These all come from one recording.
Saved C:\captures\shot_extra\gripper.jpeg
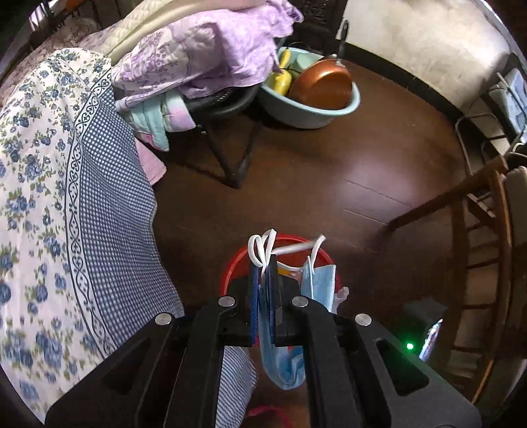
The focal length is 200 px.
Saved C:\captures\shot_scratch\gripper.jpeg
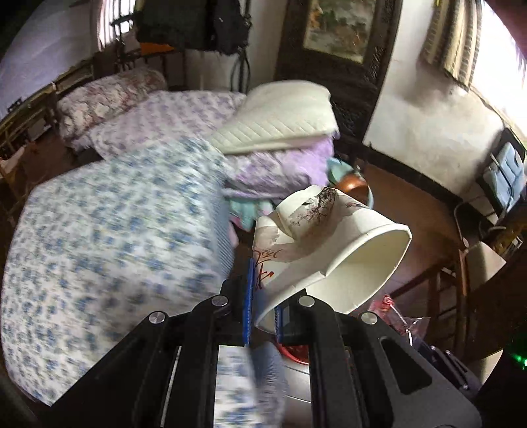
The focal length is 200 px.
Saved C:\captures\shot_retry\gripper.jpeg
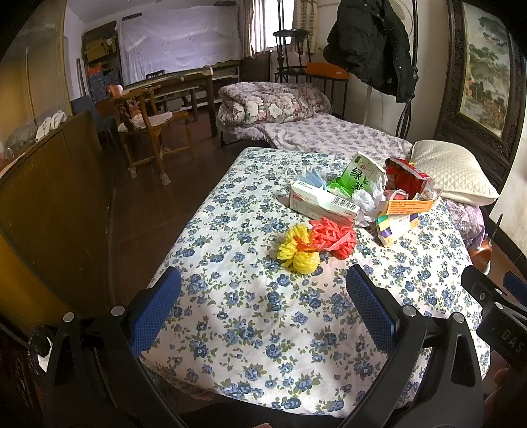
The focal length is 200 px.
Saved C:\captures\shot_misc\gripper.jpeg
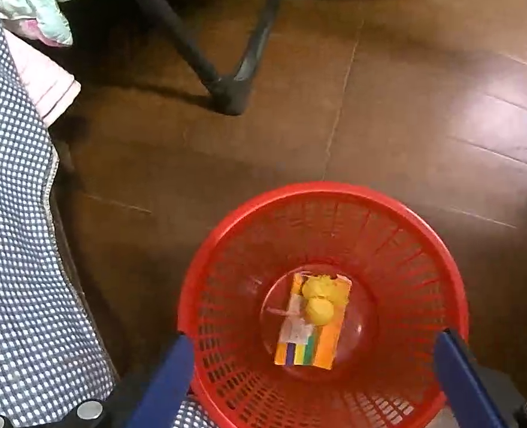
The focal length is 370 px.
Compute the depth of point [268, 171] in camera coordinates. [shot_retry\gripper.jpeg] Approx. 407 millimetres.
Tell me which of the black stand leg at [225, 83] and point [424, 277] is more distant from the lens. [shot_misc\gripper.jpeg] The black stand leg at [225, 83].
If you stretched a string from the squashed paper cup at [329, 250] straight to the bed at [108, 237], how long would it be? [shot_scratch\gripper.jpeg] Approx. 291 millimetres.
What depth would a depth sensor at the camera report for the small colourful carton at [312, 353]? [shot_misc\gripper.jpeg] Approx. 379 millimetres.
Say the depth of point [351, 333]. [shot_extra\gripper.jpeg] Approx. 62 millimetres.
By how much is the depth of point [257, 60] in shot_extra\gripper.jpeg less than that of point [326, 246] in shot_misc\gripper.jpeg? 145 millimetres.
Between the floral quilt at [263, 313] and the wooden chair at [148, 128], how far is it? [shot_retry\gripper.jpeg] Approx. 1264 millimetres.
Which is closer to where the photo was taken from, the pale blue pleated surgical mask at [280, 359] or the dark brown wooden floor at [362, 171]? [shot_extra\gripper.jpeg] The pale blue pleated surgical mask.
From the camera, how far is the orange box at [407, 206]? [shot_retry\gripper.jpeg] Approx. 229 millimetres.
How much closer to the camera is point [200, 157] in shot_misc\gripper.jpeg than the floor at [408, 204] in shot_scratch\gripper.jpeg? 626 millimetres.
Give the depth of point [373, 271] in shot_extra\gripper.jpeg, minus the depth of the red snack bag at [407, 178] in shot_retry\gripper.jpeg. 244 millimetres.
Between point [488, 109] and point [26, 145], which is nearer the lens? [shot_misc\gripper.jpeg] Point [26, 145].
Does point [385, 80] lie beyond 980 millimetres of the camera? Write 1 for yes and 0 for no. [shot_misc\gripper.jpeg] 0
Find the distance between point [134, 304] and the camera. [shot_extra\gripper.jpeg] Approx. 196 millimetres.
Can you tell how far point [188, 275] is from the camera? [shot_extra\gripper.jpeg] Approx. 488 millimetres.
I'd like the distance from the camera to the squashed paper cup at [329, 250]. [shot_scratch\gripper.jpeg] Approx. 84 millimetres.
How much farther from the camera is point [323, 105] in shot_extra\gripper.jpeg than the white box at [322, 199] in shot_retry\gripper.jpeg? 294 millimetres.
